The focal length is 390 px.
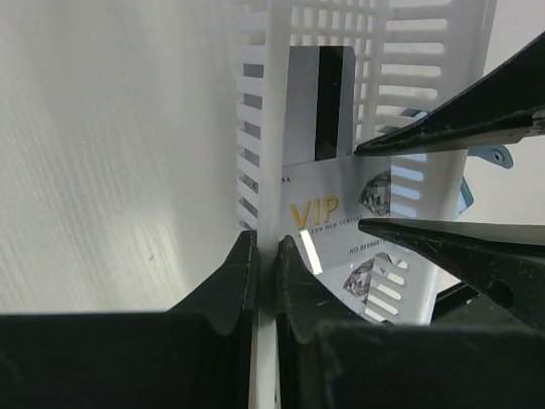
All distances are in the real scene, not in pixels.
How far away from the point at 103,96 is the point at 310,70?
12.5cm

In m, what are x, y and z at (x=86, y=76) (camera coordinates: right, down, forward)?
(-0.100, -0.069, 0.207)

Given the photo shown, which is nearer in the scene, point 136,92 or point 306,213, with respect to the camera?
point 306,213

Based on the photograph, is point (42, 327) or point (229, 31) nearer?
point (42, 327)

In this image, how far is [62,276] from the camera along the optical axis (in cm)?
22.9

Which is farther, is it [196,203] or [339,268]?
[196,203]

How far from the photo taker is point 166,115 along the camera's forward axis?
230 millimetres

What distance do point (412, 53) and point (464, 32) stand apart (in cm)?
2.2

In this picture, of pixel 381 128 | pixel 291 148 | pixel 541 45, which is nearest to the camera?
pixel 541 45

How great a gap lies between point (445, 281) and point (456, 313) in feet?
0.120

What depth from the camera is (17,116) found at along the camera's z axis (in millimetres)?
200

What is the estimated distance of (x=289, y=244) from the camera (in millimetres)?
129

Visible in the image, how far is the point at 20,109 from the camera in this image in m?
0.199

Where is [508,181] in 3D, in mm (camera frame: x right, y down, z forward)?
(213, -21, 357)

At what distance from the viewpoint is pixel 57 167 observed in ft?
0.700

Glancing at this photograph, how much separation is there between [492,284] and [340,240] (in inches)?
3.03

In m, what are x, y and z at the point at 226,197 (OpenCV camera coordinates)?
(-0.030, -0.005, 0.257)

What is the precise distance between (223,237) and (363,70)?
14.1cm

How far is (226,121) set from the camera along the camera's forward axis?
0.245 meters

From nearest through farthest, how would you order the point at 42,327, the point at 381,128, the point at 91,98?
the point at 42,327 → the point at 381,128 → the point at 91,98

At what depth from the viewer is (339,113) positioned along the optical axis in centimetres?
16.4

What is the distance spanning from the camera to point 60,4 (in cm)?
19.4

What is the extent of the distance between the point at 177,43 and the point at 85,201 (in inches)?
4.16
